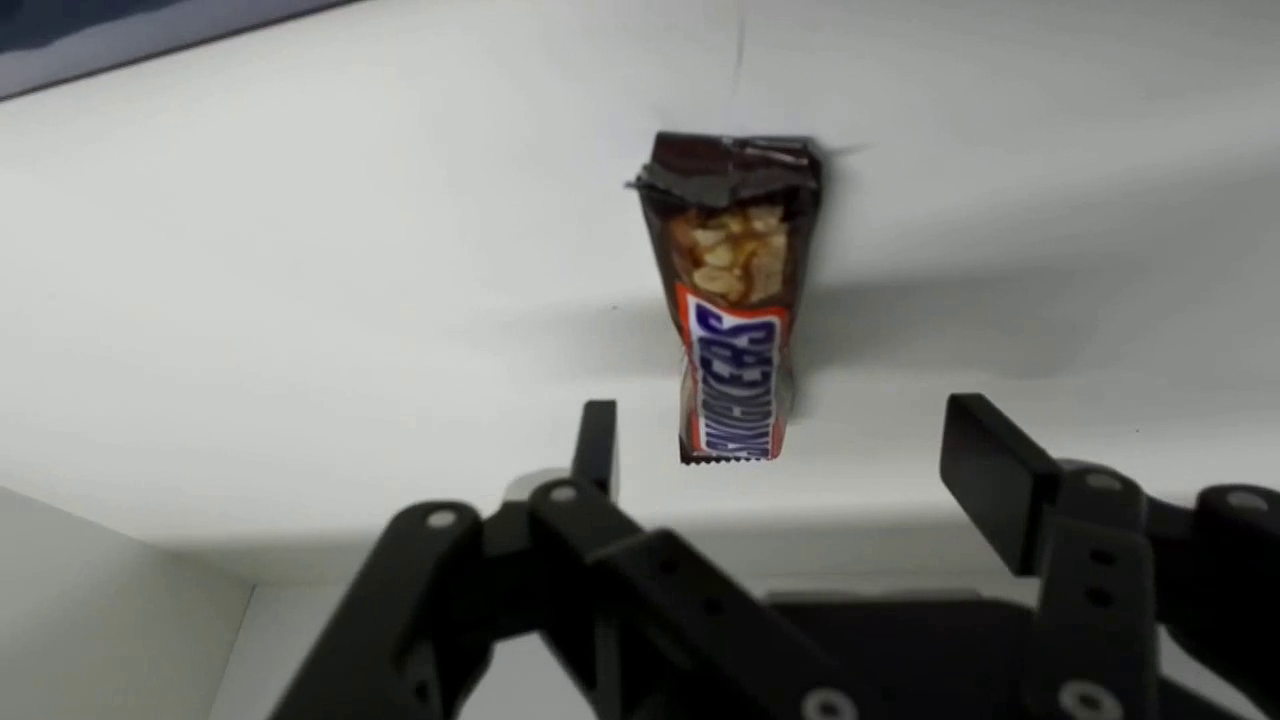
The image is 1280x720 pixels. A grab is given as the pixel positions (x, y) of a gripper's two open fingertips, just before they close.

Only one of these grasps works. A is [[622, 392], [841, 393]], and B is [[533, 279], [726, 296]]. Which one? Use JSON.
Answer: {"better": "A", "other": "finger_hits_object"}

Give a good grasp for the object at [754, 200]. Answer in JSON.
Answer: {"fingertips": [[637, 320], [833, 316]]}

